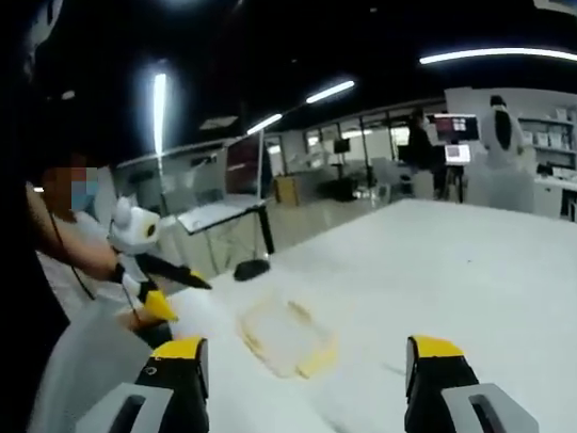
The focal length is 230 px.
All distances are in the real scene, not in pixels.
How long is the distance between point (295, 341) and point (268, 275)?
0.25 m

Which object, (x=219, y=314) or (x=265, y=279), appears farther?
(x=265, y=279)

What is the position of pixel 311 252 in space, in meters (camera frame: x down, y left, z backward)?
(0.103, -0.068, -0.648)

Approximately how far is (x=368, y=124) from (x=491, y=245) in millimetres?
4865

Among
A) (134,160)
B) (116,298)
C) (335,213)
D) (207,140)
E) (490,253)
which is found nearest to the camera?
(490,253)

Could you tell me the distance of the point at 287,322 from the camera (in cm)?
36.1

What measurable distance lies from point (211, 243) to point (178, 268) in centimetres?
82.8

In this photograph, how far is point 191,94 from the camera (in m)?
3.34

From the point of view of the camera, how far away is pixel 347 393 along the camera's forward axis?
20.0 cm

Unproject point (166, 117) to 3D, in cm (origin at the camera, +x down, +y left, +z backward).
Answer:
(-198.3, 242.7, -372.4)

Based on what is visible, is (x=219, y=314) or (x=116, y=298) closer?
(x=219, y=314)

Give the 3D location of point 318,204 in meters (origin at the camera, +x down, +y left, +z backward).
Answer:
(-0.259, -0.623, -4.718)

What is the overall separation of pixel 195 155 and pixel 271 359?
212.43 inches

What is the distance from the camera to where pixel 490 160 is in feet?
5.37

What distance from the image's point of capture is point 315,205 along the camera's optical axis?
4681 mm

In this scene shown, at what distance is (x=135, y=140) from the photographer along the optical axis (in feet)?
12.43

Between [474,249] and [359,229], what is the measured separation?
0.40 meters

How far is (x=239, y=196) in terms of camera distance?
0.83 meters

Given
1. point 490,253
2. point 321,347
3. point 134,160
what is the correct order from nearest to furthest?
point 321,347 < point 490,253 < point 134,160

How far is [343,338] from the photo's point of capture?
295 mm

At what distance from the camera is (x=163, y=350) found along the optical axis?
0.08m

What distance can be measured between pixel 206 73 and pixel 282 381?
3.89 m
